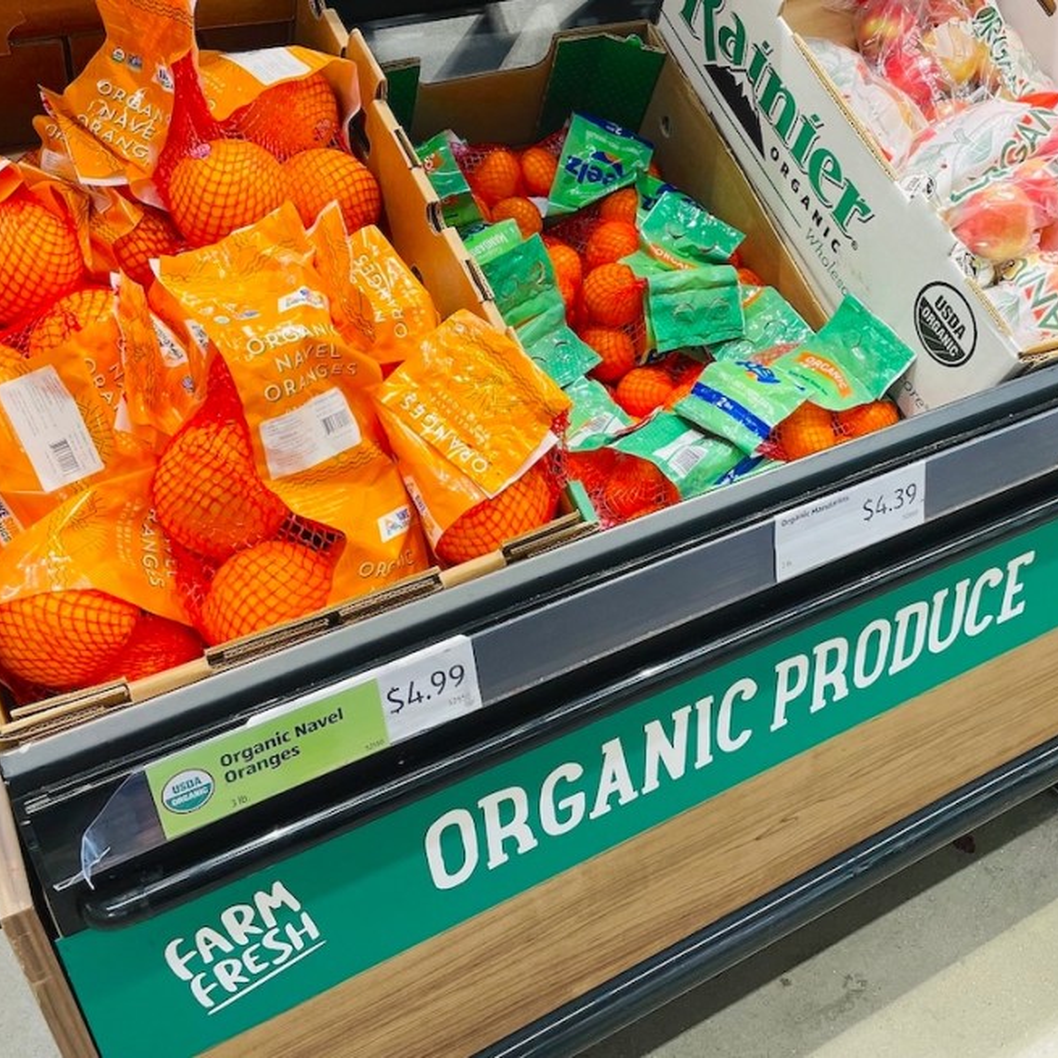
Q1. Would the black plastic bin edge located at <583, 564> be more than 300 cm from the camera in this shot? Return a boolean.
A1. false

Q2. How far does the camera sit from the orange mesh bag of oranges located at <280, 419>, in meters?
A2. 1.437 m

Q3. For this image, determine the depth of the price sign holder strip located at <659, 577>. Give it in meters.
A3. 1.423 m

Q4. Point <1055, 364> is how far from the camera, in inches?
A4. 64.1 in

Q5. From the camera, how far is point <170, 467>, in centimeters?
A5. 146.7 cm

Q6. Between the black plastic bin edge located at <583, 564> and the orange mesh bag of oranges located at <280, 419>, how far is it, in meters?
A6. 0.250 m

